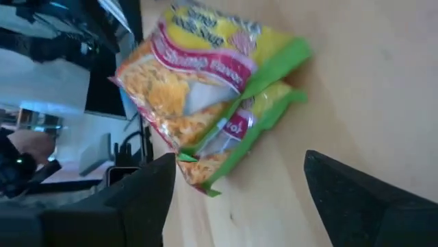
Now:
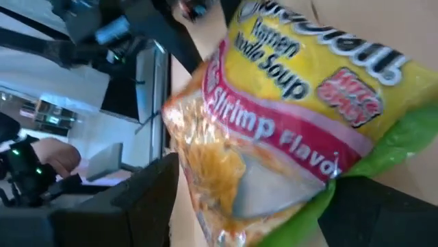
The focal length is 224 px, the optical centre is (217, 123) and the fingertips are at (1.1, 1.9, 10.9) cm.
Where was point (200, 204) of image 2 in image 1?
[160, 121]
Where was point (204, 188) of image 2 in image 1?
[162, 110]
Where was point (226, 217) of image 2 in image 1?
[179, 117]
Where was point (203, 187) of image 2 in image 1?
[161, 110]
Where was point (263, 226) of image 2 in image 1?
[202, 118]
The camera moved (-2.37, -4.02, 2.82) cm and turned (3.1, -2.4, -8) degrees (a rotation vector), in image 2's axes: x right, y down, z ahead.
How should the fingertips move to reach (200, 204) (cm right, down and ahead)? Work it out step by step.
In image 1: (160, 121)
Lens distortion: small
Without the rotation = (160, 121) rotated by (-3.1, 2.4, 8) degrees = (170, 126)
Parallax in y = 126 - 204 = -78 px
Pixels from centre = 126 - 123 = 3 px
Depth = (focal length × move down - pixels from centre × move ahead) / parallax = (224 × (-4.02) - 3 × 2.82) / (-78) = (-900.48 - 8.46) / (-78) = -908.94 / (-78) = 11.7 cm
Right of the camera = (x - centre x) × depth / focal length = (200 - 217) × 11.7 / 224 = -0.9 cm
Down from the camera = (y - centre y) × depth / focal length = (204 - 123) × 11.7 / 224 = 4.2 cm
Offset = (right, down, depth) - fingertips = (-0.9, 4.2, 11.7) - (1.1, 1.9, 10.9) = (-2.0, 2.3, 0.8) cm
Between the fingers? no
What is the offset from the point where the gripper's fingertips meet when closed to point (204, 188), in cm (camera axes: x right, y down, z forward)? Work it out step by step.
In image 1: (162, 110)
Lens distortion: small
Without the rotation = (162, 110) rotated by (-3.1, 2.4, 8) degrees = (173, 115)
Parallax in y = 115 - 188 = -73 px
Pixels from centre = 115 - 123 = -8 px
Depth = (focal length × move down - pixels from centre × move ahead) / parallax = (224 × (-4.02) - (-8) × 2.82) / (-73) = (-900.48 - (-22.56)) / (-73) = -877.92 / (-73) = 12.0 cm
Right of the camera = (x - centre x) × depth / focal length = (204 - 217) × 12.0 / 224 = -0.7 cm
Down from the camera = (y - centre y) × depth / focal length = (188 - 123) × 12.0 / 224 = 3.5 cm
Offset = (right, down, depth) - fingertips = (-0.7, 3.5, 12.0) - (1.1, 1.9, 10.9) = (-1.8, 1.6, 1.1) cm
Between the fingers? no
